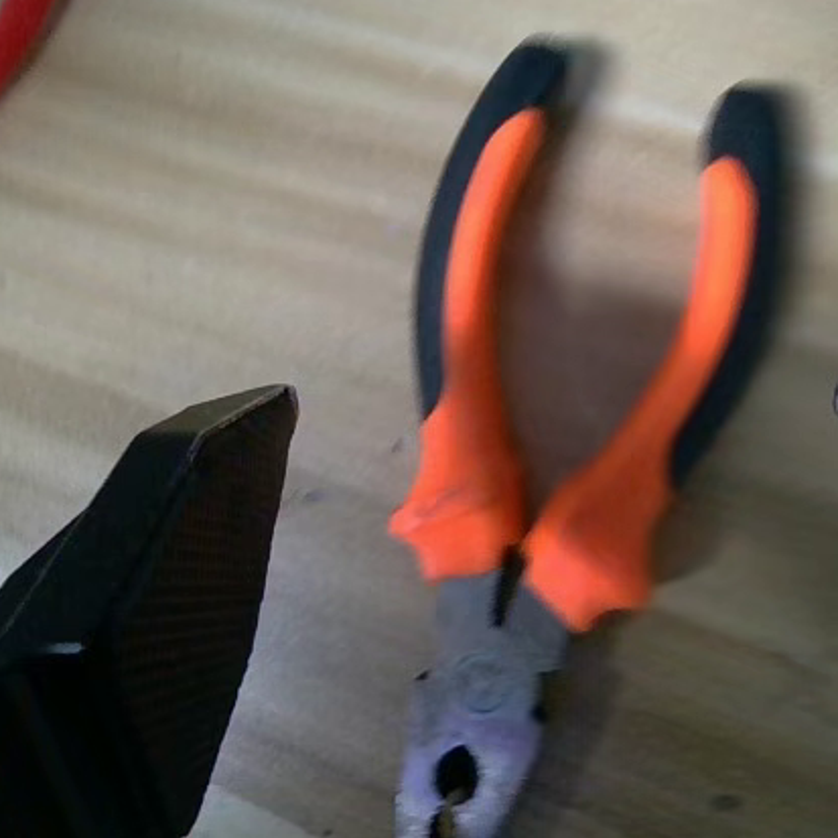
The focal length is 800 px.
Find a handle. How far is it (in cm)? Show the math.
Location: (457, 518)
Edge pixels: (452, 575), (498, 70)
Apparent span = sqrt((498 - 452)^2 + (575 - 70)^2) = 507 px
Actual span: about 8.3 cm
Depth = focal length * actual span / apparent span = 800 * 8.3 / 507 = 13.1 cm
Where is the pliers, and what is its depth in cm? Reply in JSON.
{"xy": [516, 593], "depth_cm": 11.9}
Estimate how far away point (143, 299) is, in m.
0.156
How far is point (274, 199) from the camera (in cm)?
15.4
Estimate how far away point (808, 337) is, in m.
0.132
